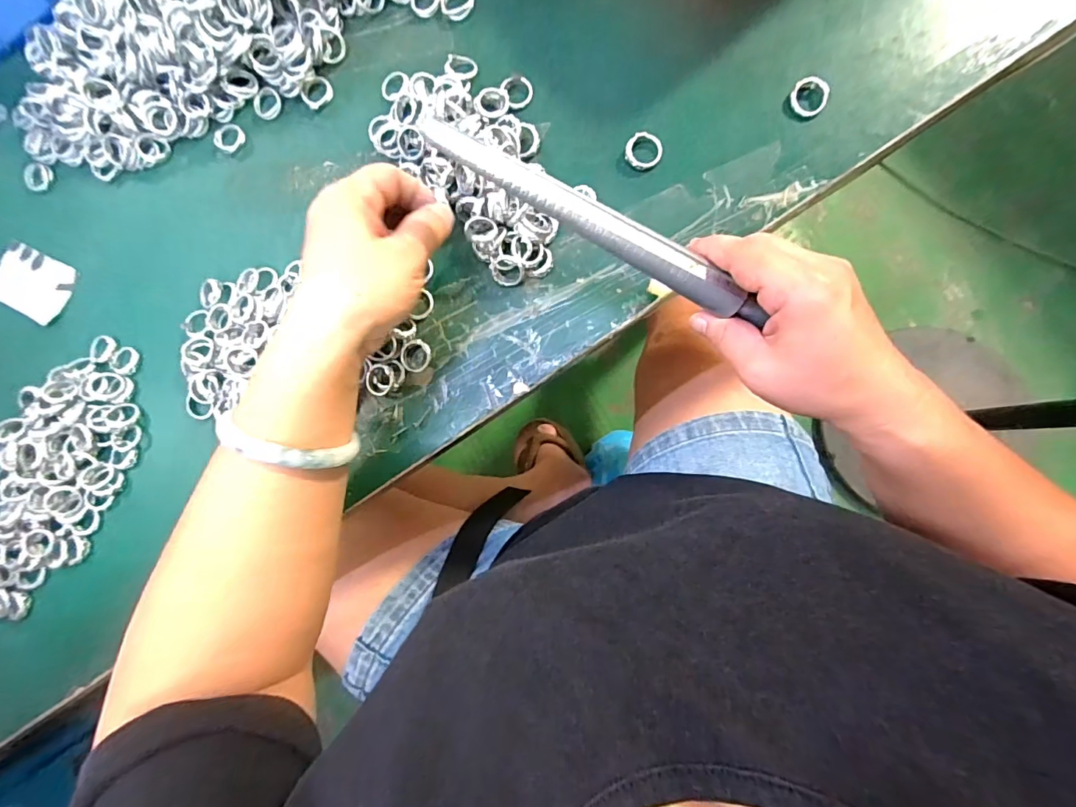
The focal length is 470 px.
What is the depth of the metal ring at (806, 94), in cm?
28.7
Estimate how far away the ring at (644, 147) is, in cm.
30.2
